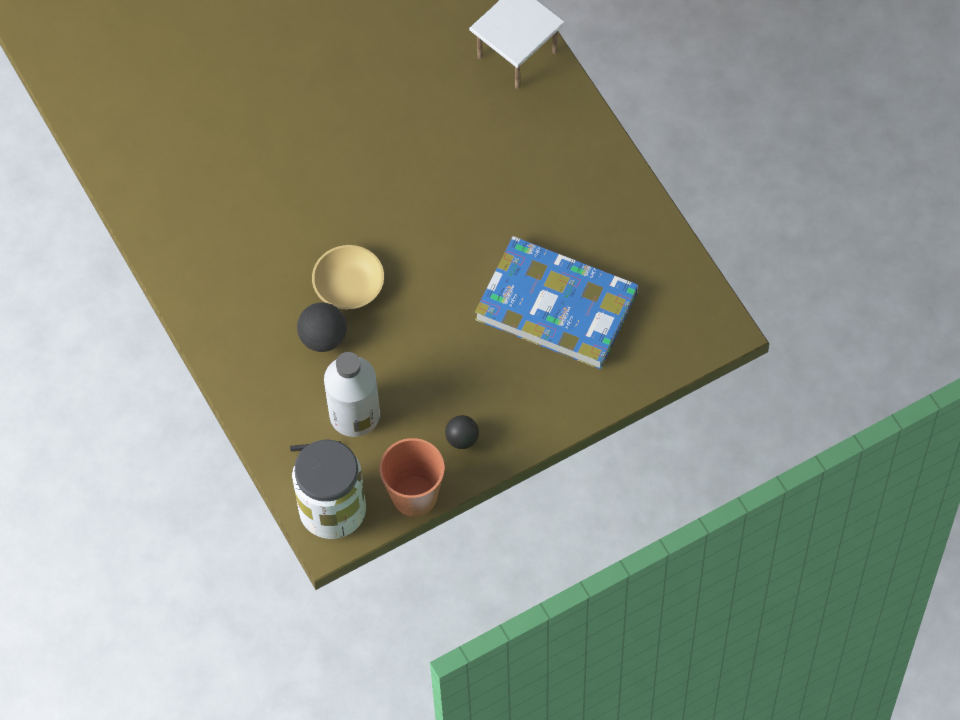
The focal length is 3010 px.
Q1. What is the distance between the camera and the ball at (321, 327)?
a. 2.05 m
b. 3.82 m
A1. b.

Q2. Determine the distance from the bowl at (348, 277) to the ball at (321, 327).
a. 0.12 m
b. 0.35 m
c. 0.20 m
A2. a.

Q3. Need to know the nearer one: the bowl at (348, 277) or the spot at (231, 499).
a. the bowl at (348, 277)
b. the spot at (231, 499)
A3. a.

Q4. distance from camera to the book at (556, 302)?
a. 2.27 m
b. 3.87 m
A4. b.

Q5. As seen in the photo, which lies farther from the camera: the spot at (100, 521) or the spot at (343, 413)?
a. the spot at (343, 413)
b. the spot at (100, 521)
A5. b.

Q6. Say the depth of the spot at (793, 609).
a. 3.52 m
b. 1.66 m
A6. a.

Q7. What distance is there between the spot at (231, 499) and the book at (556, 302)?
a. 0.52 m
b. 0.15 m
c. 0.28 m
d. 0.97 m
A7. d.

